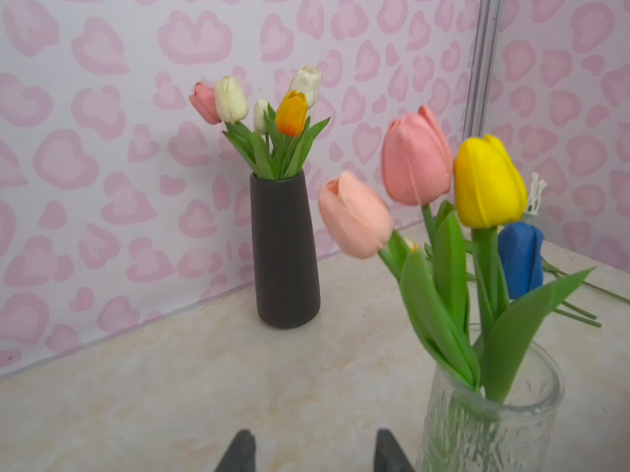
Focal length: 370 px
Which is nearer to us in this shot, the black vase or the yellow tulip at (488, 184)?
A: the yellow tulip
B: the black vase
A
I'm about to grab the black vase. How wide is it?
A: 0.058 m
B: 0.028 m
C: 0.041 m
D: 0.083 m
D
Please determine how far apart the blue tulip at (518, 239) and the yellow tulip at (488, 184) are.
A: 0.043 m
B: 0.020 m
A
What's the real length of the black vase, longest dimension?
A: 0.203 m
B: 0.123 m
A
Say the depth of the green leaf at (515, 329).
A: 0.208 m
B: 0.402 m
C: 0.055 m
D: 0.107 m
A
